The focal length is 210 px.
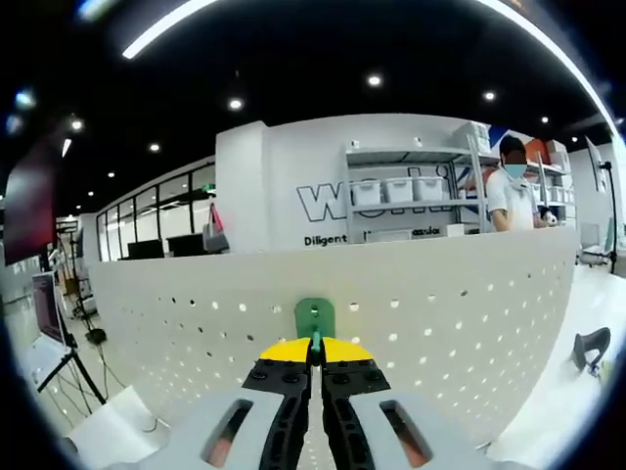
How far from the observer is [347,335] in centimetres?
12.7

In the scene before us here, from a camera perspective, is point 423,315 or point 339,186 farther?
point 339,186

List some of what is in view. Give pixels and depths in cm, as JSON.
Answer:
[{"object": "green hook", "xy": [315, 315], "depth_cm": 12.4}, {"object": "pegboard", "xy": [469, 304], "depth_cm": 11.1}, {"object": "shelving", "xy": [416, 204], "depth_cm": 183.3}]

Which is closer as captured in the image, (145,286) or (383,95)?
(145,286)

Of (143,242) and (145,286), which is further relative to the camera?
(143,242)

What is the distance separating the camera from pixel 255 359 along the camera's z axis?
0.141 metres

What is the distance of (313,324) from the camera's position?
12.4cm

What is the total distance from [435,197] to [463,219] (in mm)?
832

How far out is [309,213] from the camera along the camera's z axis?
2.565 m

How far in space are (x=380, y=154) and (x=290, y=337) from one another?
2.131m

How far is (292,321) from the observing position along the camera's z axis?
131mm

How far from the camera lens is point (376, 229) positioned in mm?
2427

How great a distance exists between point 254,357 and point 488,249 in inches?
7.54

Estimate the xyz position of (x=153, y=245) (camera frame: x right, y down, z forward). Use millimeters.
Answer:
(-2179, 40, 2138)

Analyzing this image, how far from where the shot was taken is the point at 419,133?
2.280 metres

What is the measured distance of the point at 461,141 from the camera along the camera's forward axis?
77.43 inches

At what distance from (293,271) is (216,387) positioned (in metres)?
0.160

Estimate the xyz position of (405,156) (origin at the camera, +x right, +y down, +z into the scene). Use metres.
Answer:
(0.973, -0.938, 1.968)
